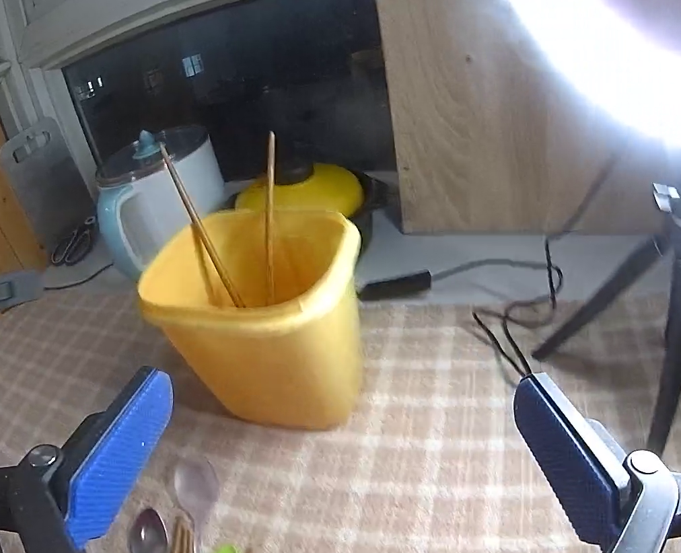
> Who is nearer to the camera, the tripod near (673, 319) or the spot at (334, 482)?
tripod near (673, 319)
> Who is nearer to the camera, the metal spoon near (149, 534) or the spot at (626, 1)?
metal spoon near (149, 534)
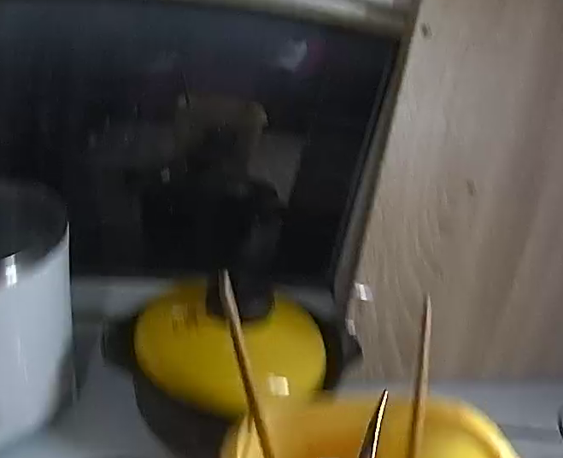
> Who is nearer to the camera, the spot at (153, 222) or the spot at (48, 431)?
spot at (48, 431)
> Who is nearer to the camera, the spot at (267, 393) or the spot at (251, 88)?
spot at (267, 393)
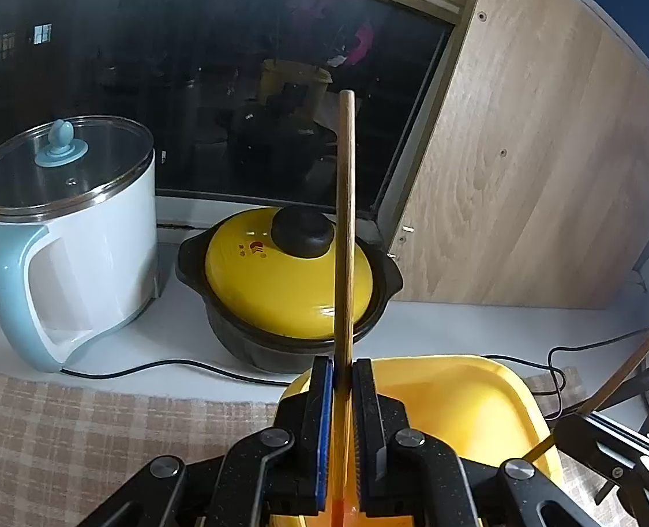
> Who is nearer to the camera, the yellow tub near (460, 393) or the spot at (292, 74)?
yellow tub near (460, 393)
> Who is nearer to the camera, the thin chopstick near (345, 237) or the spot at (505, 202)?
thin chopstick near (345, 237)
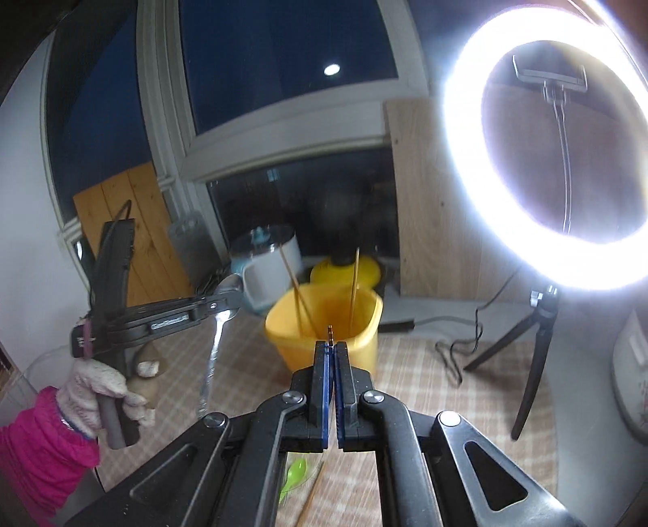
> Who is nearer to the camera, the spot at (213, 212) or the spot at (308, 161)?
spot at (308, 161)
> Who is nearer to the camera, the spot at (487, 107) or the spot at (295, 141)?
spot at (487, 107)
